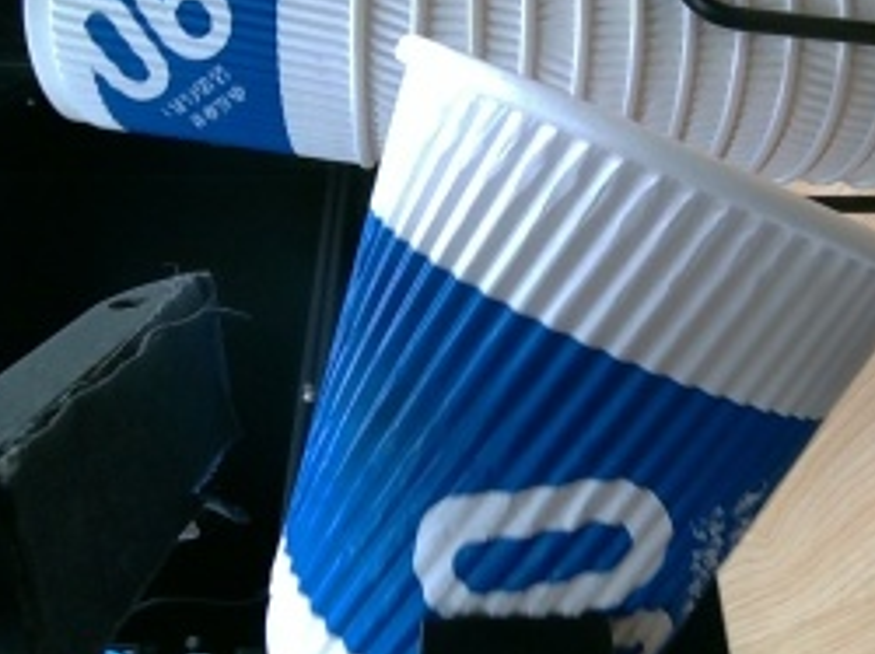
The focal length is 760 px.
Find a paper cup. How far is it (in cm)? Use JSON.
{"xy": [617, 313], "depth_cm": 6.8}
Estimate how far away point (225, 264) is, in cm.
131.3
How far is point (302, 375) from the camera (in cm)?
121.7
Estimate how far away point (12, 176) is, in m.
1.39
